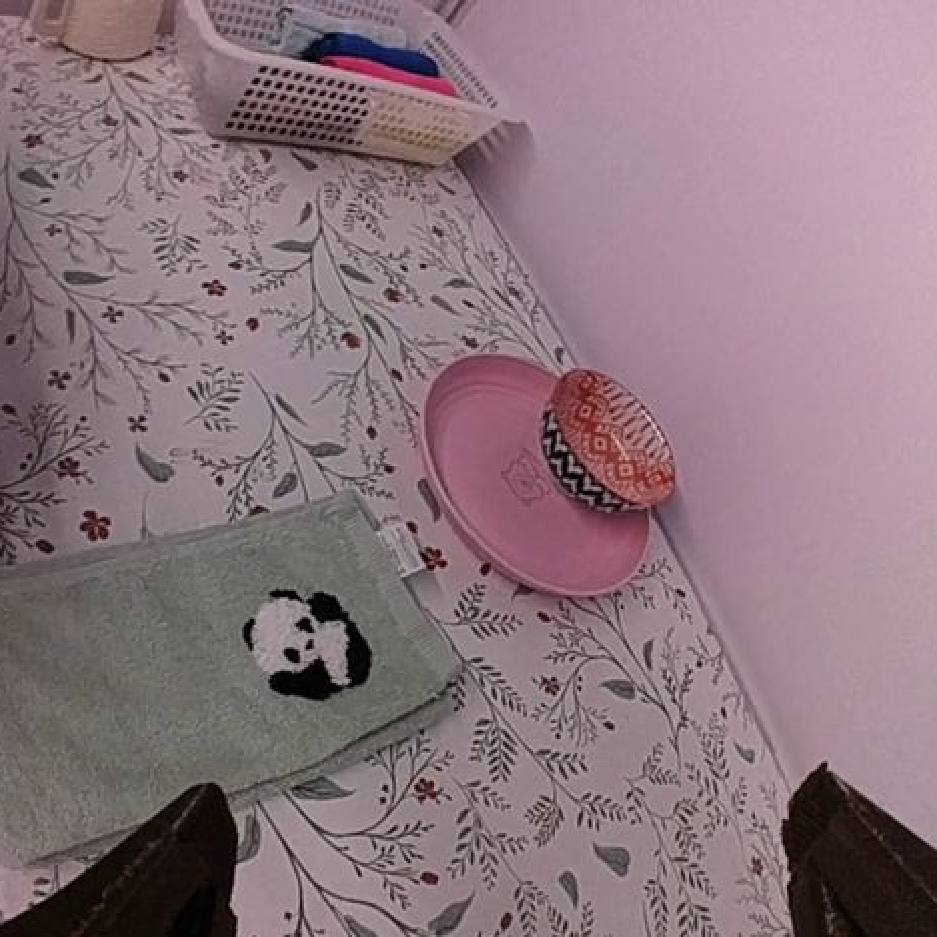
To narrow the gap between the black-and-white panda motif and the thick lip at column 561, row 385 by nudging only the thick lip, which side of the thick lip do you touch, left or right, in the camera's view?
right
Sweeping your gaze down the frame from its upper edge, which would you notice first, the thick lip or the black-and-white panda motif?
the thick lip
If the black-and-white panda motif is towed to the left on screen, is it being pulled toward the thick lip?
no
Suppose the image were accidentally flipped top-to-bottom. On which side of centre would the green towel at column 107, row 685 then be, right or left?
left
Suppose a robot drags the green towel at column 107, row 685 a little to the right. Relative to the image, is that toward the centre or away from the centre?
toward the centre
